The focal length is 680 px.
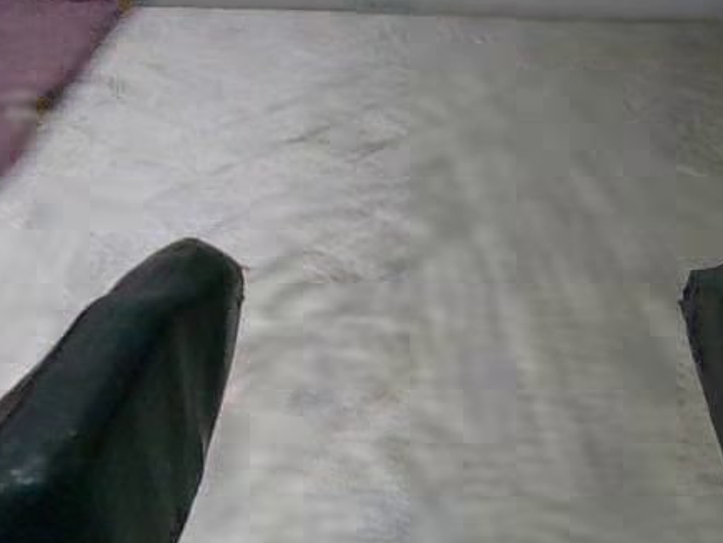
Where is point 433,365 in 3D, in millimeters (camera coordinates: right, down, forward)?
(65, 83, 599)

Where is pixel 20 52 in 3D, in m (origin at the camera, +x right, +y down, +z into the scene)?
(-0.511, -0.331, 1.049)

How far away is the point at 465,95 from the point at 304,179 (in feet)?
1.16

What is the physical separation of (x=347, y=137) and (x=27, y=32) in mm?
577

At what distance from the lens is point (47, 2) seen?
3.959ft

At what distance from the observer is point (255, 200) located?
2.620 ft

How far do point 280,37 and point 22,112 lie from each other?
479 millimetres

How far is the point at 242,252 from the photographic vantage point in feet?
2.37

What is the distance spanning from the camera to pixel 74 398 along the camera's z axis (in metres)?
0.07

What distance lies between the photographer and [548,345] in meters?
0.62

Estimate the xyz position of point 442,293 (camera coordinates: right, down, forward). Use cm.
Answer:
(8.1, 2.2, 67.5)

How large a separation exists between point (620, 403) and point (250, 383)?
1.028 ft

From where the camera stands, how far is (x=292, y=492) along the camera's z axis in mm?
501

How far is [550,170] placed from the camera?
34.40 inches

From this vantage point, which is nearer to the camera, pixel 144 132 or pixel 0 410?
pixel 0 410

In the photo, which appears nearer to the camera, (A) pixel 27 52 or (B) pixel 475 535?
(B) pixel 475 535

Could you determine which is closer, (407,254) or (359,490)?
(359,490)

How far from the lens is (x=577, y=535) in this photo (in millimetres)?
474

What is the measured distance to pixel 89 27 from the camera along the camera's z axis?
1150mm

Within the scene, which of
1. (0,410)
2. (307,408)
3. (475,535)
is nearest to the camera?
(0,410)

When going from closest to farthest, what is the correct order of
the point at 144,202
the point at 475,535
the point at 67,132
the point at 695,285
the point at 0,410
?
the point at 0,410 < the point at 695,285 < the point at 475,535 < the point at 144,202 < the point at 67,132

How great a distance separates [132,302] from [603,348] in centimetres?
59.8

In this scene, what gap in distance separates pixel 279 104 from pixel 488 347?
55.5 centimetres
